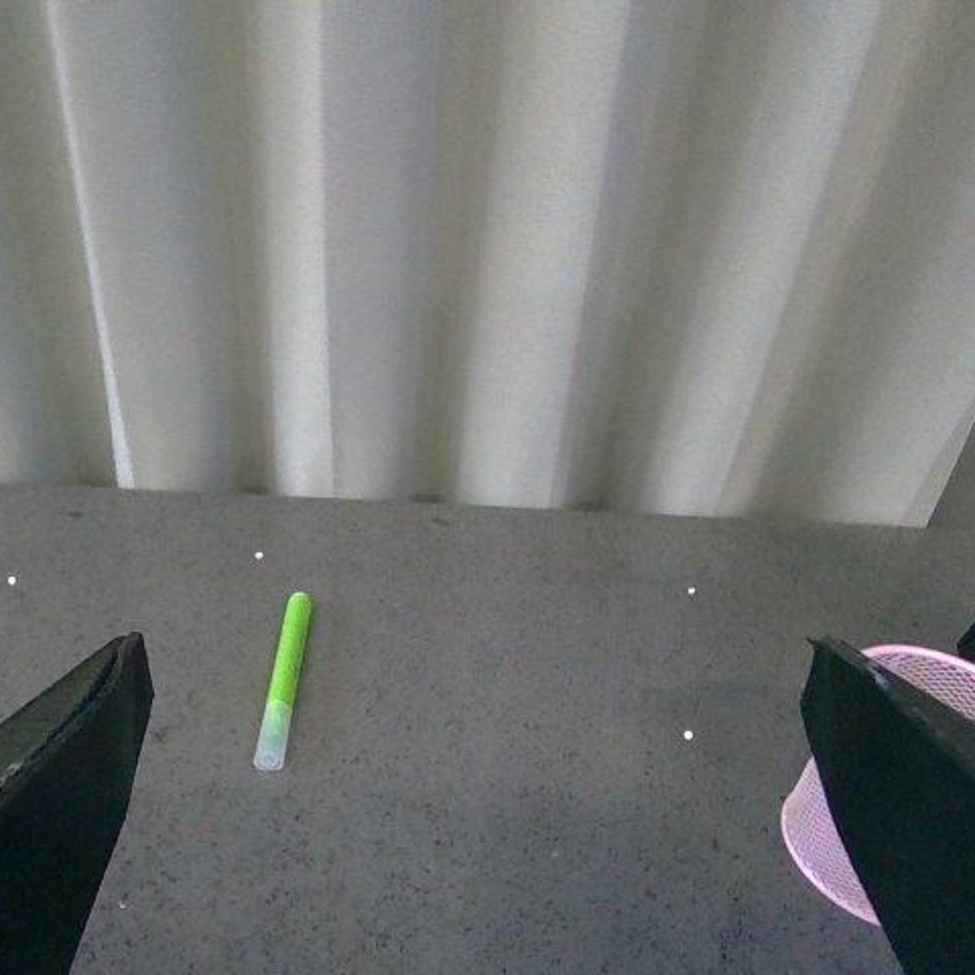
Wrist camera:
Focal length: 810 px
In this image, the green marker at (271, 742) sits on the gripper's left.
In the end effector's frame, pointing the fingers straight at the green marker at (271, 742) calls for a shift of 8 cm to the left and 26 cm down.
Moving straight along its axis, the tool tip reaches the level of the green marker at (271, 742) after 23 cm.
